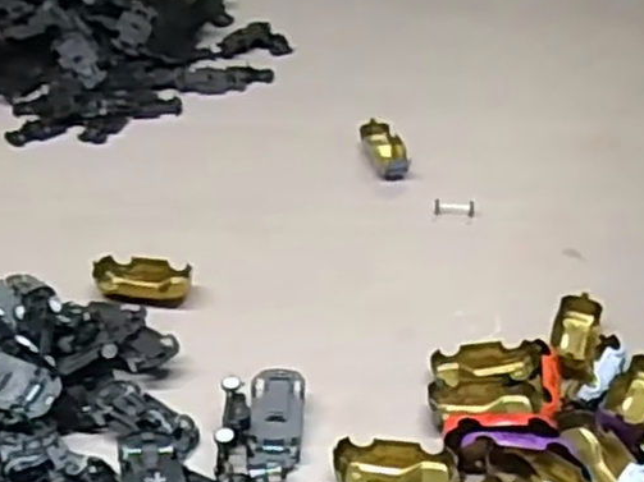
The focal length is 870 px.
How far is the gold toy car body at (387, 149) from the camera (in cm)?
71.9
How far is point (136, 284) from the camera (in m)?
0.57
